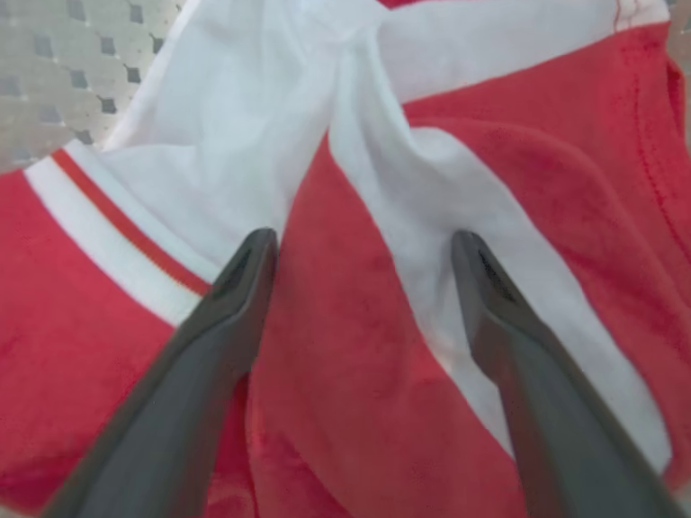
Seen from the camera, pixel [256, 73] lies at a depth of 12 cm.
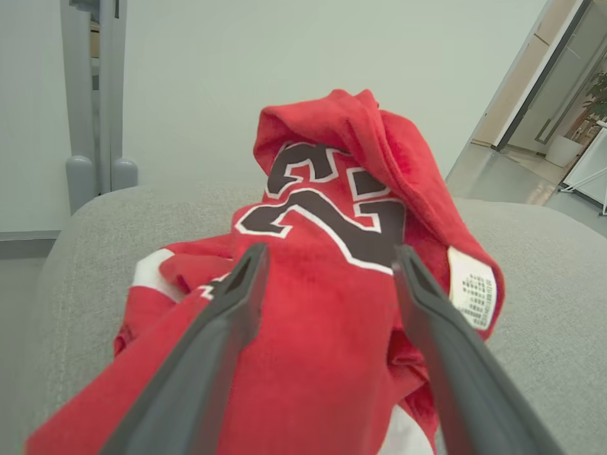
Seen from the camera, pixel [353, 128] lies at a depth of 15 cm.
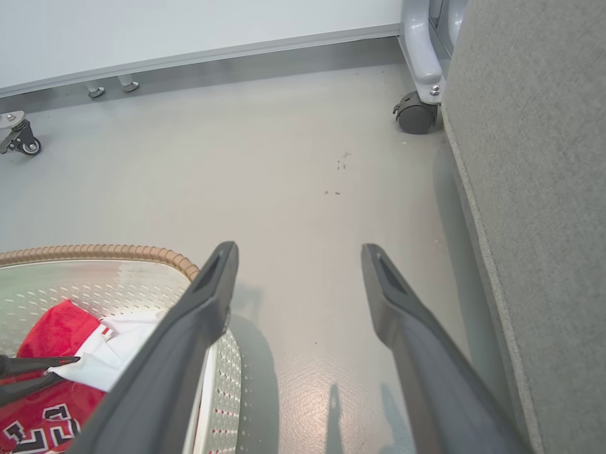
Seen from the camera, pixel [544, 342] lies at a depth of 17 cm.
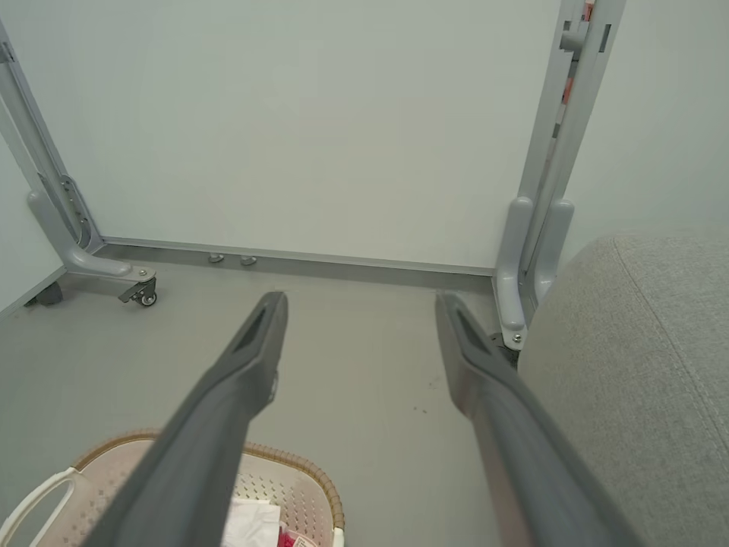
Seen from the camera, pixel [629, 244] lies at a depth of 37 cm.
